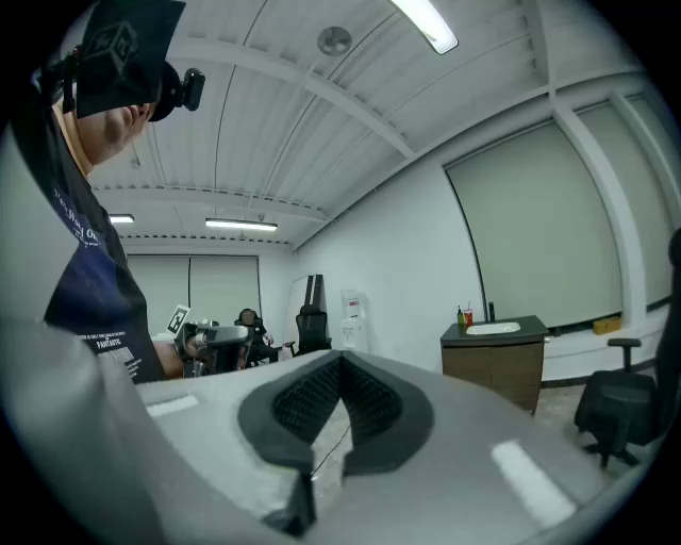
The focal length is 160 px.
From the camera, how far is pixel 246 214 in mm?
2475

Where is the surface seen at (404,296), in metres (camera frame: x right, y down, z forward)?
(0.743, 0.301, 1.886)

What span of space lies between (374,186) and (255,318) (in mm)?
2783

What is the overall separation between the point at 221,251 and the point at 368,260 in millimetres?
3352

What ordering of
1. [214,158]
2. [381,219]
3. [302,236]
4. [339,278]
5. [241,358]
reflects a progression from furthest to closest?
[302,236] > [339,278] > [381,219] > [214,158] > [241,358]

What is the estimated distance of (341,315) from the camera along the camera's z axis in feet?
9.217

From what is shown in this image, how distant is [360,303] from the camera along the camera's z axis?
241.3 cm

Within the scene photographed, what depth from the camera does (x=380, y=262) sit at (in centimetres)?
217.6

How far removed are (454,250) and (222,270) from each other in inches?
170.39

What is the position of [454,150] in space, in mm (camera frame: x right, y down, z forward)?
(1221, -1342, 1307)

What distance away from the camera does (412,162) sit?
5.699ft

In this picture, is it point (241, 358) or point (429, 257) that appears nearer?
point (241, 358)

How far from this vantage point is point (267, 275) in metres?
3.750

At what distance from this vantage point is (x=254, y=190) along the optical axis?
194.9 centimetres

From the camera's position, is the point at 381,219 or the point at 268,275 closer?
the point at 381,219

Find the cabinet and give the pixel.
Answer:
(495, 361)

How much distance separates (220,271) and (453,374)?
4.383m

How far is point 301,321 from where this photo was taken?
2360mm
